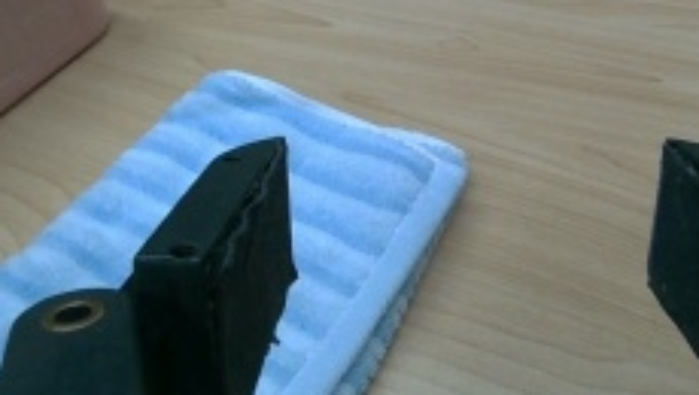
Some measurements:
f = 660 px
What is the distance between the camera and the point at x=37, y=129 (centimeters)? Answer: The camera is 33 centimeters from the point at x=37, y=129.
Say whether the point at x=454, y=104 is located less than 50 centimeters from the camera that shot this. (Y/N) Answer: Y.
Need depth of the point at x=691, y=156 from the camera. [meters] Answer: The point at x=691, y=156 sits about 0.09 meters away.
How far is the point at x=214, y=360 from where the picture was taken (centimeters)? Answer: It's roughly 7 centimeters from the lens.
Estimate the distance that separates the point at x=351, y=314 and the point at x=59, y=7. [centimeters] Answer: That's roughly 24 centimeters.
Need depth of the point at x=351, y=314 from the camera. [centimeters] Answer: The point at x=351, y=314 sits about 22 centimeters away.
